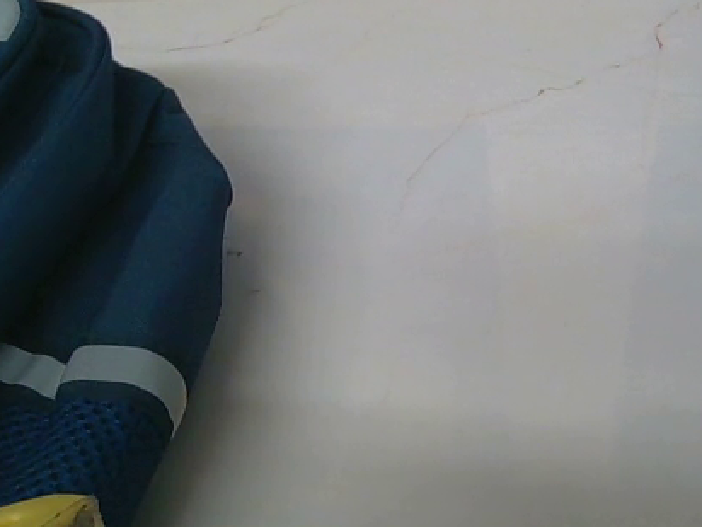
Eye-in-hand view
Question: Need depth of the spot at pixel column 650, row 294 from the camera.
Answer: 20.9 cm

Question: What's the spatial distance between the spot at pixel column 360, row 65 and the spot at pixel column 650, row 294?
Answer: 20.2 cm

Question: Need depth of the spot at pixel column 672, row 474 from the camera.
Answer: 16.6 cm

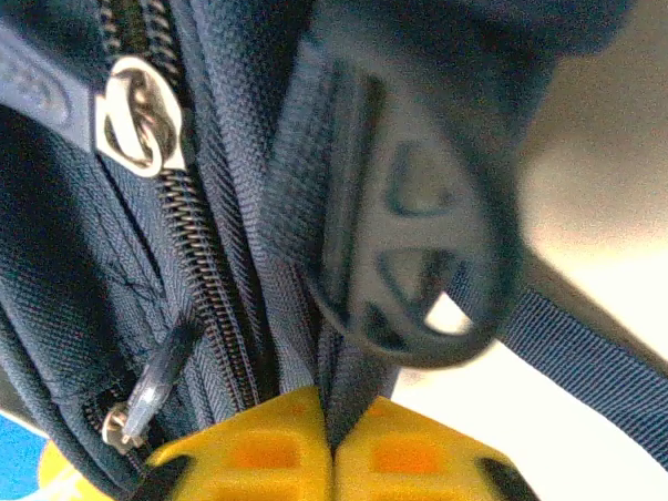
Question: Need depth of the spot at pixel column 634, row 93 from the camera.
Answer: 8.1 cm

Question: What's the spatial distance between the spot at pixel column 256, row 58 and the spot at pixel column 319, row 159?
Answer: 2.0 cm

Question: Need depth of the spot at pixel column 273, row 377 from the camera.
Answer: 10.7 cm

